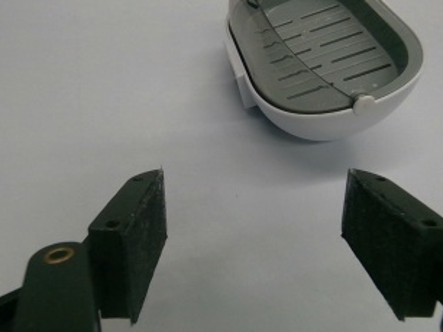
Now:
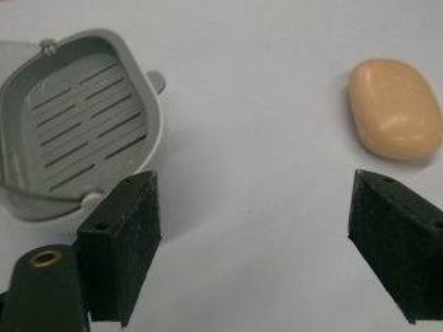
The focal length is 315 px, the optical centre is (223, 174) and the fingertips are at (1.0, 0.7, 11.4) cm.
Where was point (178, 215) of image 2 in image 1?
[381, 155]
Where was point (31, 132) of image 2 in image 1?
[258, 51]
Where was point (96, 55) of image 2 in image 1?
out of view
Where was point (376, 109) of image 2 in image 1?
out of view
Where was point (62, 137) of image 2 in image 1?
[292, 58]
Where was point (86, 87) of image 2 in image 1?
[310, 22]
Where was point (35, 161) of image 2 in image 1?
[267, 74]
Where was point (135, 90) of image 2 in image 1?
[369, 28]
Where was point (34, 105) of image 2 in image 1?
[259, 29]
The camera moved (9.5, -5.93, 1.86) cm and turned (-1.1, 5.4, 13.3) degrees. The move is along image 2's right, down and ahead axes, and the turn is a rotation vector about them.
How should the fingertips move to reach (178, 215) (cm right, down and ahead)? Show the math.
In image 1: (381, 155)
Lens distortion: small
With the camera's turn undone = (381, 155) rotated by (1.1, -5.4, -13.3) degrees = (337, 119)
Disparity in x = 337 - 178 = 159 px
Pixels from centre = 337 - 223 = 114 px
Depth = (focal length * move right - pixels from centre * move ahead) / disparity = (315 * 9.5 - 114 * 1.86) / 159 = (2992.5 - 212.04) / 159 = 2780.46 / 159 = 17.5 cm
Right of the camera = (x - centre x) * depth / focal length = (178 - 223) * 17.5 / 315 = -2.5 cm
Down from the camera = (y - centre y) * depth / focal length = (215 - 174) * 17.5 / 315 = 2.3 cm
From the fingertips = (right, down, depth) - fingertips = (-2.5, 2.3, 17.5) - (1.0, 0.7, 11.4) = (-3.5, 1.6, 6.1) cm
Between the fingers? no
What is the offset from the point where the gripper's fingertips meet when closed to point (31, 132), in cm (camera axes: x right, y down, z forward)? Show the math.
In image 1: (258, 51)
Lens distortion: small
With the camera's turn undone = (258, 51) rotated by (1.1, -5.4, -13.3) degrees = (199, 43)
Disparity in x = 199 - 31 = 168 px
Pixels from centre = 199 - 223 = -24 px
Depth = (focal length * move right - pixels from centre * move ahead) / disparity = (315 * 9.5 - (-24) * 1.86) / 168 = (2992.5 - (-44.64)) / 168 = 3037.14 / 168 = 18.1 cm
Right of the camera = (x - centre x) * depth / focal length = (31 - 223) * 18.1 / 315 = -11.0 cm
Down from the camera = (y - centre y) * depth / focal length = (132 - 174) * 18.1 / 315 = -2.4 cm
From the fingertips = (right, down, depth) - fingertips = (-11.0, -2.4, 18.1) - (1.0, 0.7, 11.4) = (-12.0, -3.1, 6.7) cm
Between the fingers? no
